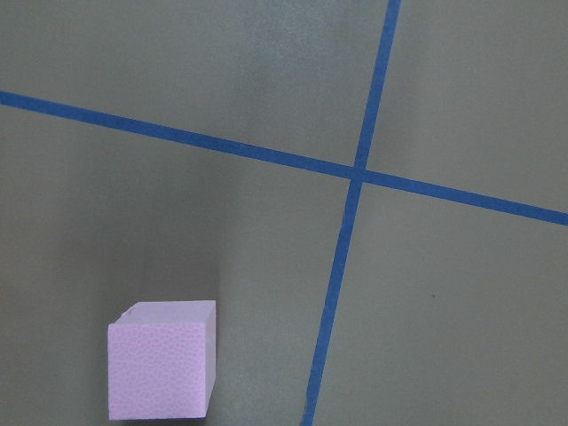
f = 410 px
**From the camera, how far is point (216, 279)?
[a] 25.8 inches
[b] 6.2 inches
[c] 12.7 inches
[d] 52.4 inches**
[c] 12.7 inches

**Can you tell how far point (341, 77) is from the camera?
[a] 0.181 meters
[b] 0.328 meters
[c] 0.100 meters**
[b] 0.328 meters

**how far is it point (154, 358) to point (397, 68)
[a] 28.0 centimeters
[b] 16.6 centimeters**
[a] 28.0 centimeters

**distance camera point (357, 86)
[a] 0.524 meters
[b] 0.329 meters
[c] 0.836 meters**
[b] 0.329 meters

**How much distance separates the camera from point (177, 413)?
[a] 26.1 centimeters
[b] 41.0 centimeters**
[a] 26.1 centimeters

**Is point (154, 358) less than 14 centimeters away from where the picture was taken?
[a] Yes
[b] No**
[b] No

